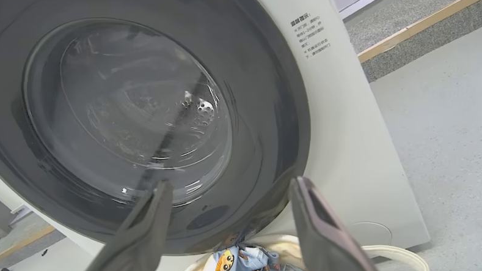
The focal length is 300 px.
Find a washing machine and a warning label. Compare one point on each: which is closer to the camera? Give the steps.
Washing machine: at (106, 59), depth ≈ 40.7 cm
Warning label: at (307, 25), depth ≈ 34.2 cm
Compare the depths: 34.2 < 40.7
Answer: warning label
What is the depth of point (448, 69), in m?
0.897
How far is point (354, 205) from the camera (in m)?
0.486
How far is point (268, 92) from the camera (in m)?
0.350
